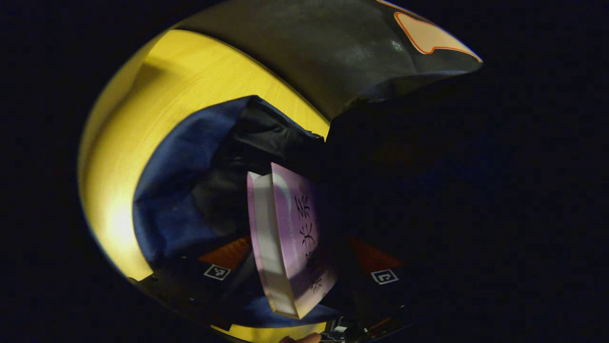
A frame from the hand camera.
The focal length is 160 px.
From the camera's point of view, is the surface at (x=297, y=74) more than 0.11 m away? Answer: yes
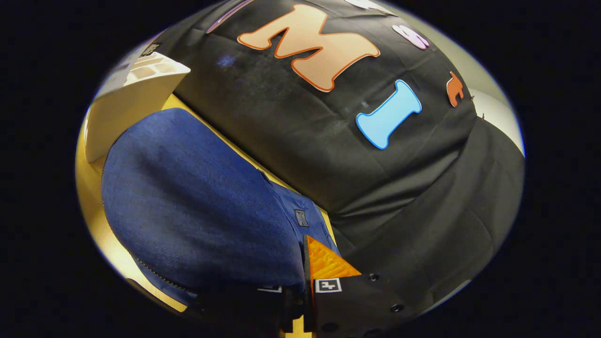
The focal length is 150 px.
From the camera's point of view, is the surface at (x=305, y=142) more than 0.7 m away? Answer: no
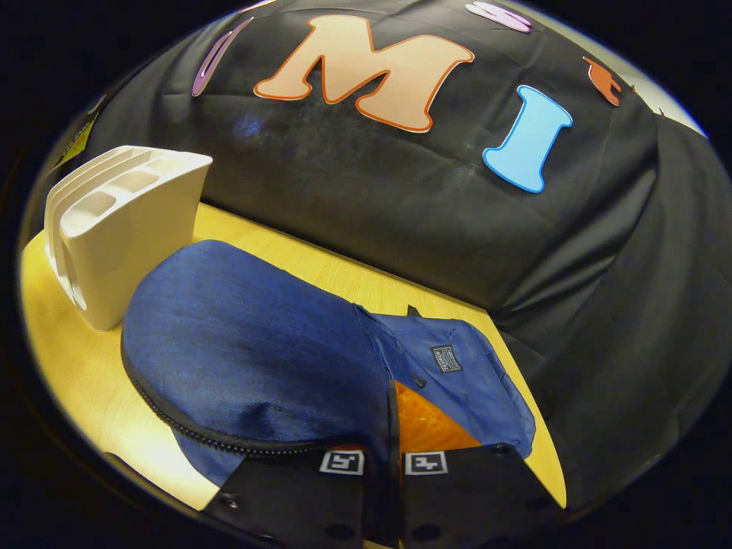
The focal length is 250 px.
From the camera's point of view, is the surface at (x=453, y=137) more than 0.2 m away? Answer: yes
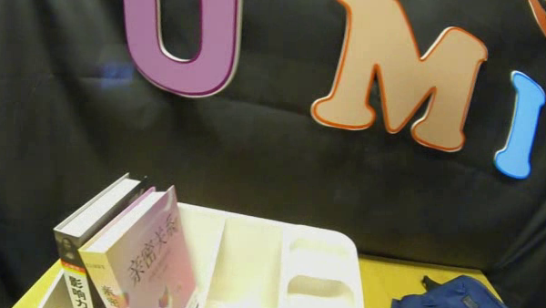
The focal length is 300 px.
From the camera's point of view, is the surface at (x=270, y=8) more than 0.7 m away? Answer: no
